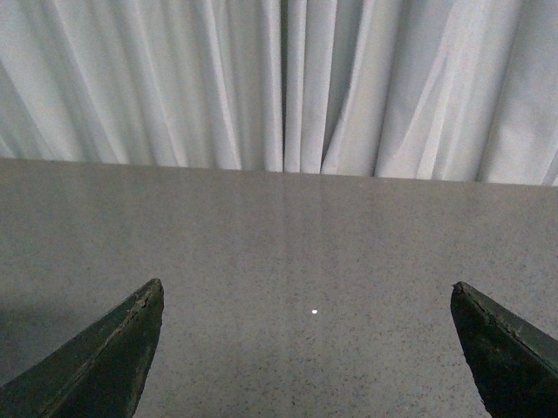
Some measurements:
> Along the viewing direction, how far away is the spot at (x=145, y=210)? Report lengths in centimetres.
59 cm
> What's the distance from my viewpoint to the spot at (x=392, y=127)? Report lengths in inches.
24 in
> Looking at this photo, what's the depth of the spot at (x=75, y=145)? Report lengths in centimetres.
79 cm
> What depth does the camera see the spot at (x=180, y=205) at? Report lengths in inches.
24 in
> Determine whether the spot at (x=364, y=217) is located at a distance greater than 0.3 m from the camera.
yes
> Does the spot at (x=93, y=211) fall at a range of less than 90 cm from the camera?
yes
